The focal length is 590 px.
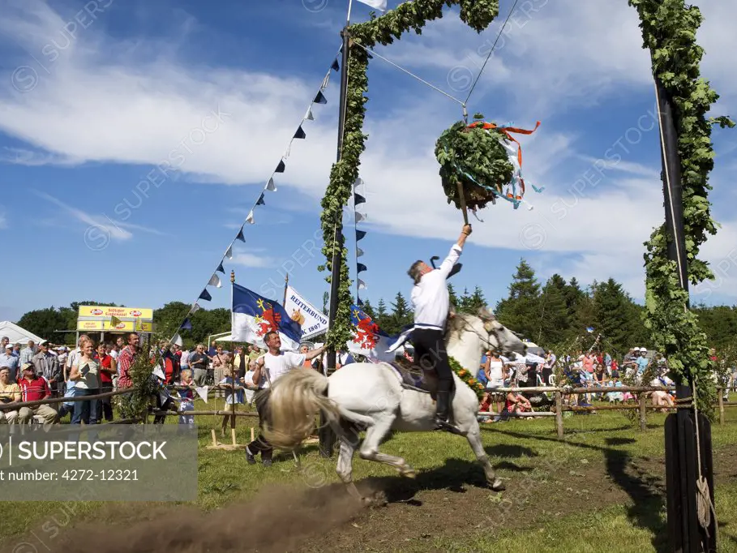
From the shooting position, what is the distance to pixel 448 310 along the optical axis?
8269 mm

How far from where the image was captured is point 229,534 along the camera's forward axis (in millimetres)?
6326

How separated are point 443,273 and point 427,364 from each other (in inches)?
49.2

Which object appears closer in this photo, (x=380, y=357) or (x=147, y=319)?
(x=380, y=357)

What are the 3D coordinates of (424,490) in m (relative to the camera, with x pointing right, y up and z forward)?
(0.80, -3.04, 8.41)

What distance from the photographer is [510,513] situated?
719cm

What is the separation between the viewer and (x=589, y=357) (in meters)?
23.1

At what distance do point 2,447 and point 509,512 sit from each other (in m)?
8.39

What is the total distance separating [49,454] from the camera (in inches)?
407

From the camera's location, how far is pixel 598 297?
218ft

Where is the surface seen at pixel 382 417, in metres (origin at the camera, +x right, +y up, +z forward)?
(0.18, -1.84, 7.68)

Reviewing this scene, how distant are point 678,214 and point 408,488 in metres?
5.20

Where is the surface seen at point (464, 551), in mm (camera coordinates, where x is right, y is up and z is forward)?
(968, -2784, 5969)

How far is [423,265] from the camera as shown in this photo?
8195mm

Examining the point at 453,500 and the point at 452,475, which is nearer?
the point at 453,500

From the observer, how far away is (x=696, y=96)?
18.4 ft

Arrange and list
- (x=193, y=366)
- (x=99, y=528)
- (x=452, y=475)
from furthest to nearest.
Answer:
(x=193, y=366) > (x=452, y=475) > (x=99, y=528)

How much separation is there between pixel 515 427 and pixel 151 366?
9.08m

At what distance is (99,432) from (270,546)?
7.30 meters

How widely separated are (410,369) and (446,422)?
0.93 meters

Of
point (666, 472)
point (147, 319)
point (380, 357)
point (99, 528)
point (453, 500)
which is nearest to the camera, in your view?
point (666, 472)

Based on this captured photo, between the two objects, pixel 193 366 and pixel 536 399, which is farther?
pixel 193 366

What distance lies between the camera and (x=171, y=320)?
12.6 metres
